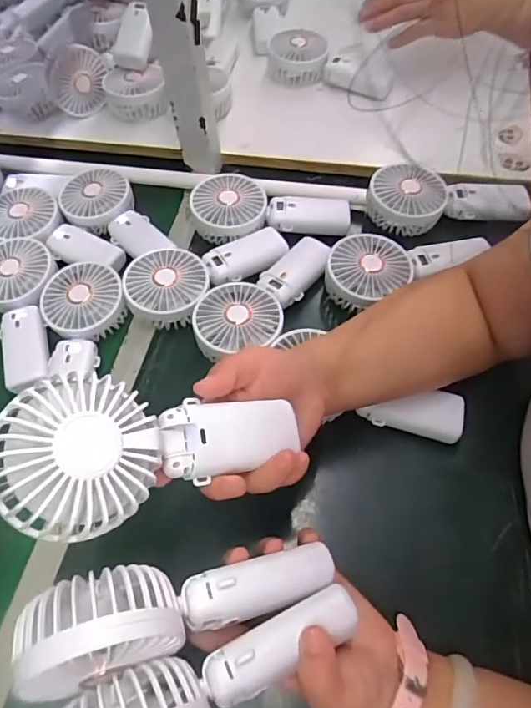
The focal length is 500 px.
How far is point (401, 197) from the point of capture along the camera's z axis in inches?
21.91

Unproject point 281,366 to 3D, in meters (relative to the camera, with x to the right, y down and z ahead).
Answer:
(0.011, 0.008, 0.354)

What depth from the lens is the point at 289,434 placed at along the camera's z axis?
340 mm

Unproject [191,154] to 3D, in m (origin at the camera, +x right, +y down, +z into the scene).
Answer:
(-0.094, -0.253, 0.623)

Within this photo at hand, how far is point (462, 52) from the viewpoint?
2.097 feet

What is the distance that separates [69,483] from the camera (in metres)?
0.247

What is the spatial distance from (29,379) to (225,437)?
28.7 centimetres

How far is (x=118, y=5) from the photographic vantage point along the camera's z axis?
68.8cm

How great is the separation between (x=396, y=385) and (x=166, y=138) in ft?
1.613

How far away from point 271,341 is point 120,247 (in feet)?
0.775

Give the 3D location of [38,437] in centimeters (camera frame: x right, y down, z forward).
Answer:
(-11.2, 4.1, 24.6)

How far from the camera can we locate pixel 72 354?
50.3 centimetres

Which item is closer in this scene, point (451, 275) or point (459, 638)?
point (459, 638)

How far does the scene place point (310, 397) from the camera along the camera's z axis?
37.1 cm

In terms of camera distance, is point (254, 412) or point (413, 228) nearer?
point (254, 412)

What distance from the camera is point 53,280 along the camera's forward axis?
532mm

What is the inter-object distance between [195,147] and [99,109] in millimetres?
170

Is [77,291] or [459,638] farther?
[77,291]

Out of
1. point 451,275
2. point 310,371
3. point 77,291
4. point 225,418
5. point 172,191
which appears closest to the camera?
point 225,418

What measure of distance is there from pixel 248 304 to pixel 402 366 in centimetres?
16.3

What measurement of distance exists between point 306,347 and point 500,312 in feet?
0.609

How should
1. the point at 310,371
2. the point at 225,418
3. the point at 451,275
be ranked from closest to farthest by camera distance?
the point at 225,418
the point at 310,371
the point at 451,275

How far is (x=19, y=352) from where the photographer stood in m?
0.514
